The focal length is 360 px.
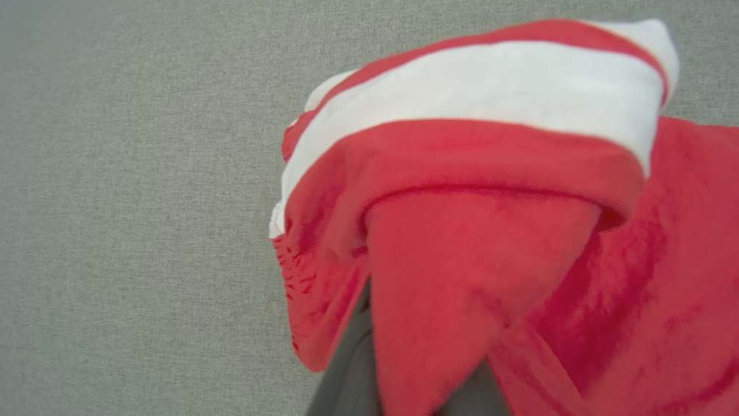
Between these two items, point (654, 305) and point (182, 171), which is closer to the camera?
point (654, 305)

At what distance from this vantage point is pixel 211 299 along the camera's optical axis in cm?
23.3

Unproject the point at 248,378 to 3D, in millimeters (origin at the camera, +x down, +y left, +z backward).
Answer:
(104, 74, -222)

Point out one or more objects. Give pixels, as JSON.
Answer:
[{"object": "red garment", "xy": [482, 256]}]

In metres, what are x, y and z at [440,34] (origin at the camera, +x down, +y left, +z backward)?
(-0.110, -0.045, -0.232)

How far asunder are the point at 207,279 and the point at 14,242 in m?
0.18

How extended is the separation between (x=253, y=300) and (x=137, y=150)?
14.1cm

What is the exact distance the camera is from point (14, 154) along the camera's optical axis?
0.990ft

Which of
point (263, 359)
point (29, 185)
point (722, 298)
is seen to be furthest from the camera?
point (29, 185)

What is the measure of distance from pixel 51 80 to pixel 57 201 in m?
0.11

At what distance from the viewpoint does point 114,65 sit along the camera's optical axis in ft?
0.96

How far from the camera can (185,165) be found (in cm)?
25.5

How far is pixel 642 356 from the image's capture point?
0.525ft

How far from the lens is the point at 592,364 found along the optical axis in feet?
0.54

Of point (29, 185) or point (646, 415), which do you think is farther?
point (29, 185)

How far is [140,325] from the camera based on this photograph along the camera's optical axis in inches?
9.58

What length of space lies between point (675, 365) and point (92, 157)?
38.6 centimetres

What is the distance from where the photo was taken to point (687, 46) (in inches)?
8.00
